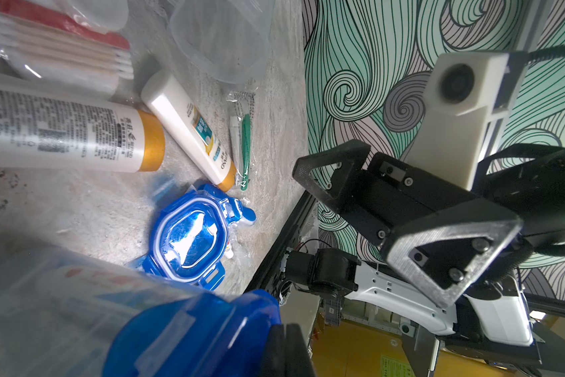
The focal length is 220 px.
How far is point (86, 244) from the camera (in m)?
0.151
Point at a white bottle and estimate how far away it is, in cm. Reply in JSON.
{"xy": [165, 96], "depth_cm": 17.2}
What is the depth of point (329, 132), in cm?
63.6
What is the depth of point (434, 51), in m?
0.481
